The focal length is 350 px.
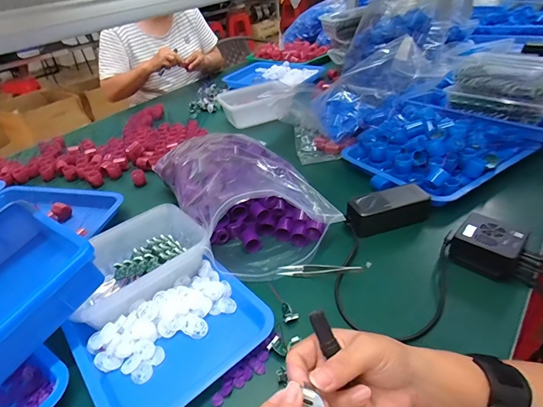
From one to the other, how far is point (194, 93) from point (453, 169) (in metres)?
0.92

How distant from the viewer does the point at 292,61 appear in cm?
149.0

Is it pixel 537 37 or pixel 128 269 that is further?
pixel 537 37

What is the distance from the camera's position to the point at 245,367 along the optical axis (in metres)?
0.42

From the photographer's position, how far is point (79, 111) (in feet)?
8.06

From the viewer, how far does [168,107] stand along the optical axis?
46.97 inches

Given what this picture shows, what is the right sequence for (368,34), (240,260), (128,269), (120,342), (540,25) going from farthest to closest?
(540,25), (368,34), (240,260), (128,269), (120,342)

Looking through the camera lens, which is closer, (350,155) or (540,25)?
(350,155)

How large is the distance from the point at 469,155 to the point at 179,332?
615mm

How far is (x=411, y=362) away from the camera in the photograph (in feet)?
0.98

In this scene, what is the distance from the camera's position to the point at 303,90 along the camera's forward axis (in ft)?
3.46

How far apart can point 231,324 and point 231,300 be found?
0.03m

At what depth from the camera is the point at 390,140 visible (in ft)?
2.46

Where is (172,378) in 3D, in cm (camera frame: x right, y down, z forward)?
(-12.1, 21.3, 41.6)

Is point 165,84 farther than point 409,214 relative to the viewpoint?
Yes

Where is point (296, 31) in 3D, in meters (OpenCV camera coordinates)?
(0.121, -0.864, 1.767)

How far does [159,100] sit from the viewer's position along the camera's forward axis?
1225mm

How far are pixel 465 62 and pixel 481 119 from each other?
1.679 ft

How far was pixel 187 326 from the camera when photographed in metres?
0.46

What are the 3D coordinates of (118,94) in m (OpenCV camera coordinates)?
(-0.626, -0.446, 1.384)

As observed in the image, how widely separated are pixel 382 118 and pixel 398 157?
0.18 meters

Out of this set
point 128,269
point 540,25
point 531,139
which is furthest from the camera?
point 540,25

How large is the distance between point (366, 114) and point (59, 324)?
2.493 feet
